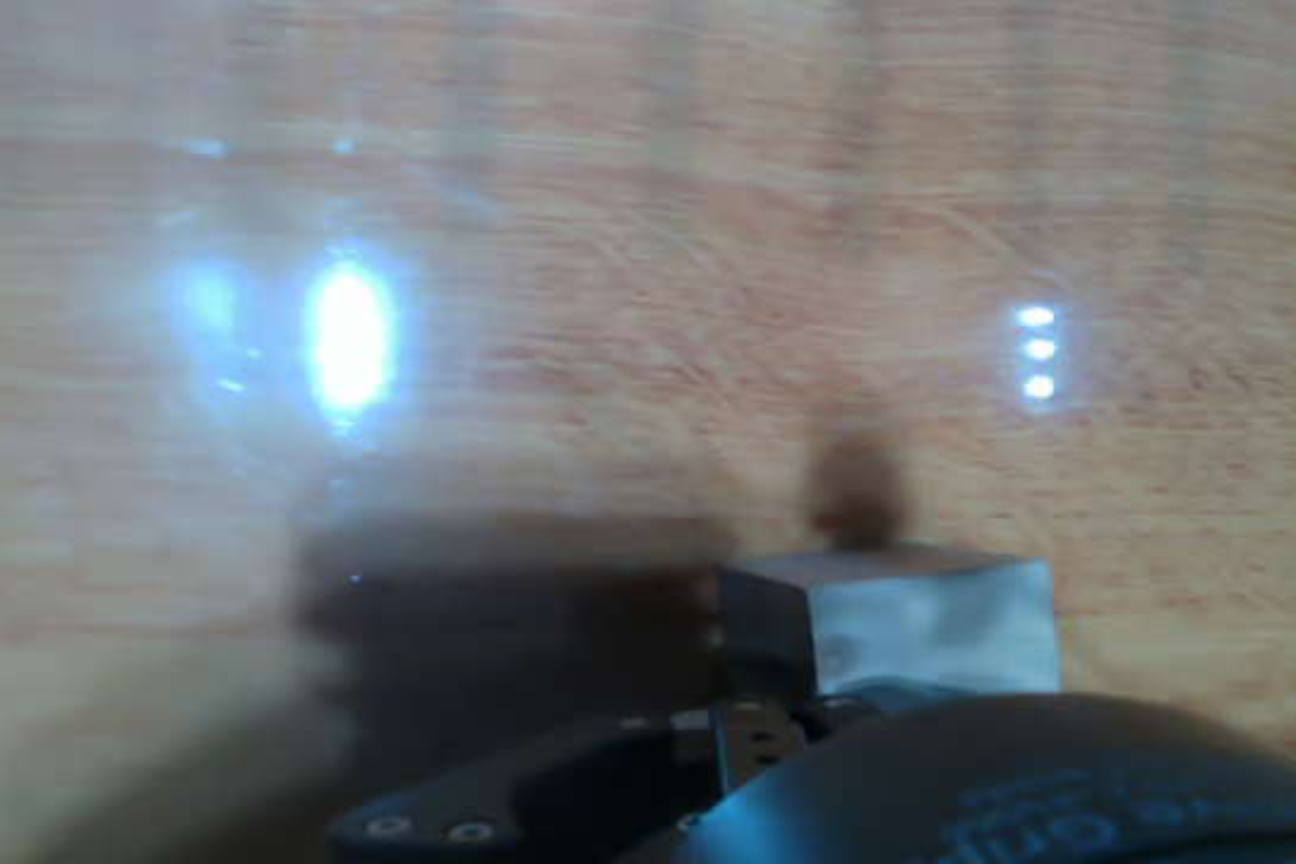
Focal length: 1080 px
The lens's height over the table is 9.3 in.
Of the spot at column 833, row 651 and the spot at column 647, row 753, the spot at column 647, row 753 is higher.
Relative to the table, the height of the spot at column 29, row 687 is 0.0 in.
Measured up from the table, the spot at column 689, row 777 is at 4.1 in.
